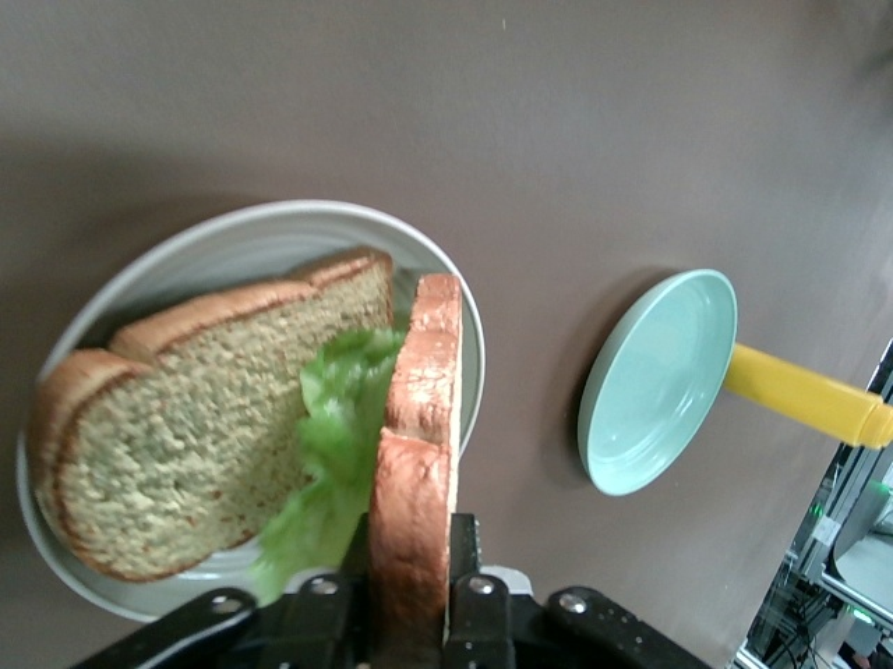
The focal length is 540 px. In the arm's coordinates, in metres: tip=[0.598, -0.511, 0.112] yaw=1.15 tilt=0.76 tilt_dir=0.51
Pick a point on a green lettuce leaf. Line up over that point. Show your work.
Green lettuce leaf: pixel (345, 382)
Going straight down, the gripper lands at: (320, 436)
Error right in the picture: about 0.016 m
Error up in the picture: about 0.015 m
Picture right, in the arm's axes = (cos(yaw), sin(yaw)) = (cos(1.15), sin(1.15)) = (0.408, 0.913)
Picture up, in the arm's axes = (-sin(yaw), cos(yaw)) = (-0.913, 0.408)
Move = error right * picture right + error up * picture up = 0.016 * (0.408, 0.913) + 0.015 * (-0.913, 0.408) = (-0.007, 0.021) m
New position = tip + move = (0.598, -0.511) + (-0.007, 0.021) = (0.591, -0.490) m
Length of the move = sqrt((-0.007)^2 + 0.021^2) = 0.022 m
Lined up to begin with (within 0.02 m)? 0.022 >= 0.02, so no
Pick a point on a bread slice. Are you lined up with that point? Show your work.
Bread slice: pixel (162, 459)
Going straight down, the gripper lands at: (320, 436)
Error right in the picture: about -0.053 m
Error up in the picture: about 0.007 m (measured in the arm's xy plane; from this camera angle, the point appears below the landing spot)
Picture right, in the arm's axes = (cos(yaw), sin(yaw)) = (cos(1.15), sin(1.15)) = (0.408, 0.913)
Picture up, in the arm's axes = (-sin(yaw), cos(yaw)) = (-0.913, 0.408)
Move = error right * picture right + error up * picture up = -0.053 * (0.408, 0.913) + 0.007 * (-0.913, 0.408) = (-0.028, -0.046) m
New position = tip + move = (0.598, -0.511) + (-0.028, -0.046) = (0.570, -0.557) m
Length of the move = sqrt((-0.028)^2 + (-0.046)^2) = 0.054 m
Lined up (within 0.02 m)? 0.054 >= 0.02, so no
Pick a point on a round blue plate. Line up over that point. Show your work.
Round blue plate: pixel (662, 363)
Going straight down, the gripper lands at: (320, 436)
Error right in the picture: about 0.319 m
Error up in the picture: about -0.111 m (measured in the arm's xy plane; from this camera angle, the point appears above the landing spot)
Picture right, in the arm's axes = (cos(yaw), sin(yaw)) = (cos(1.15), sin(1.15)) = (0.408, 0.913)
Picture up, in the arm's axes = (-sin(yaw), cos(yaw)) = (-0.913, 0.408)
Move = error right * picture right + error up * picture up = 0.319 * (0.408, 0.913) + (-0.111) * (-0.913, 0.408) = (0.231, 0.246) m
New position = tip + move = (0.598, -0.511) + (0.231, 0.246) = (0.829, -0.265) m
Length of the move = sqrt(0.231^2 + 0.246^2) = 0.337 m
Lined up to begin with (within 0.02 m)? 0.337 >= 0.02, so no
